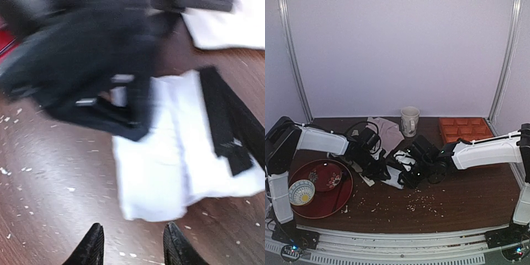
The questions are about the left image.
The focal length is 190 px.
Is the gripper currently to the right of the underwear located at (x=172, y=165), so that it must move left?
No.

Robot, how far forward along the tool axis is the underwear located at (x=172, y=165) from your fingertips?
1.9 in from the fingertips.

